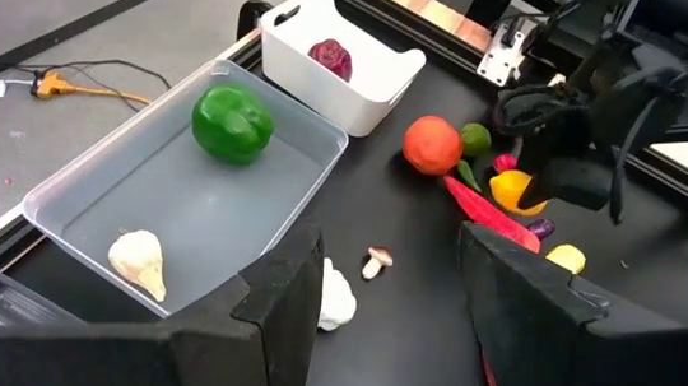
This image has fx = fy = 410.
[INFO] the green pepper at x=231, y=124 left/right from fingers: Left by 14.0 cm
[INFO] forward gap from the gripper tips along the approach axis to the red pepper at x=483, y=213: 36.6 cm
[INFO] the garlic at x=135, y=252 lateral offset from the fingertips: Left by 20.3 cm
[INFO] the red pepper at x=483, y=213 side relative to gripper (left/right): Right
